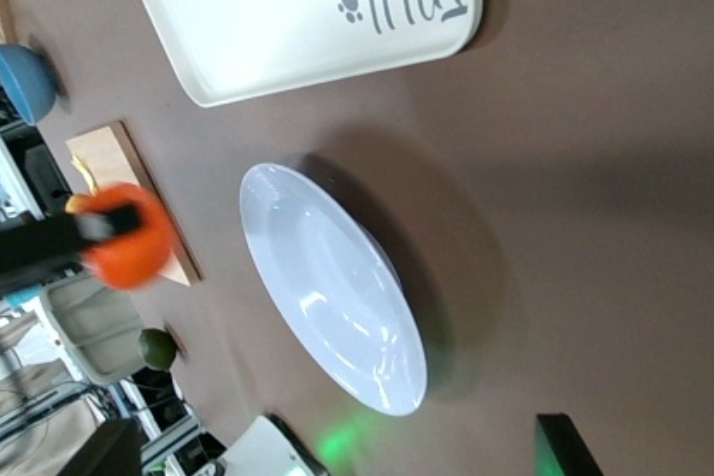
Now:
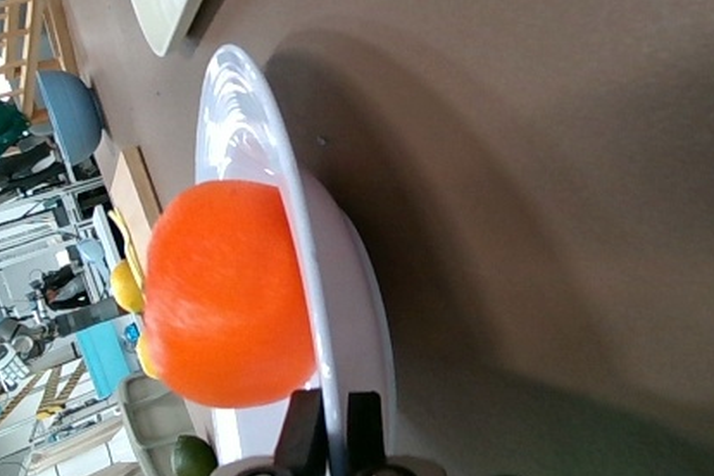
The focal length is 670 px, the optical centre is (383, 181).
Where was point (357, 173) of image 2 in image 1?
[355, 198]
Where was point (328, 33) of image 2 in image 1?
[343, 143]
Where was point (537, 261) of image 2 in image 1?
[439, 245]
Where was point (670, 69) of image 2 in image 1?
[477, 205]
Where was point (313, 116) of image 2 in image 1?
[328, 168]
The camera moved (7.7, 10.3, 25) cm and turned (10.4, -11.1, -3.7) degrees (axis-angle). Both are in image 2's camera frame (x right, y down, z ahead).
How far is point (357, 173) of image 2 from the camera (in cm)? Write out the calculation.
In image 1: (355, 198)
Lens distortion: small
Without the rotation = (355, 198) rotated by (-10.4, 11.1, 3.7) degrees = (482, 325)
Parallax in y = 325 - 173 = 152 px
Pixels from centre = 325 - 181 = 144 px
Depth = (focal length * move down - pixels from centre * move ahead) / parallax = (670 * 10.3 - 144 * 25) / 152 = (6901 - 3600) / 152 = 3301 / 152 = 21.7 cm
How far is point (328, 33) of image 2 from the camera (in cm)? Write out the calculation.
In image 1: (343, 143)
Lens distortion: small
Without the rotation = (343, 143) rotated by (-10.4, 11.1, 3.7) degrees = (472, 267)
Parallax in y = 267 - 33 = 234 px
Pixels from centre = 267 - 181 = 86 px
Depth = (focal length * move down - pixels from centre * move ahead) / parallax = (670 * 10.3 - 86 * 25) / 234 = (6901 - 2150) / 234 = 4751 / 234 = 20.3 cm
